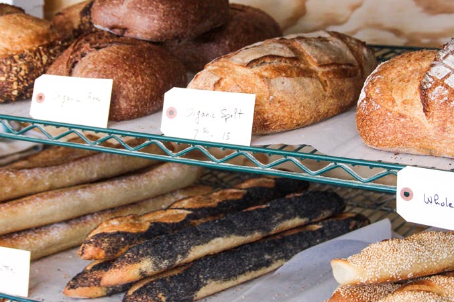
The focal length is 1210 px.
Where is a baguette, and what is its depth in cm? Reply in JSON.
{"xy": [229, 268], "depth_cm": 151.0}
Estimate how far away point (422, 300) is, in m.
1.343
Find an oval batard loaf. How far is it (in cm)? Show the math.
Position in the image: (292, 77)
Endpoints: (189, 87), (373, 67)
Span in the image = √((373 - 189)² + (87 - 67)²) = 185 px
Physical span ≈ 22.5 cm
Depth = focal length · physical span / span in the image = 1210 · 22.5 / 185 = 147.2 cm
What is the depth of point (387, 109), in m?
1.352
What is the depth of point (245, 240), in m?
1.541
